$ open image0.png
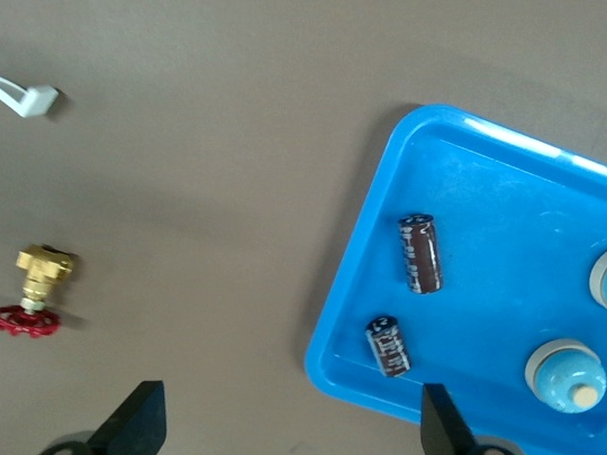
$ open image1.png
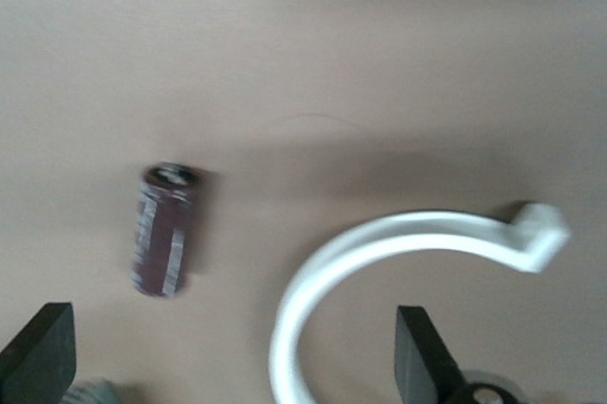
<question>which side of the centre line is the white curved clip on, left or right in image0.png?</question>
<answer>left</answer>
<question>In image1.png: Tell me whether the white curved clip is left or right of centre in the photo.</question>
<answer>right</answer>
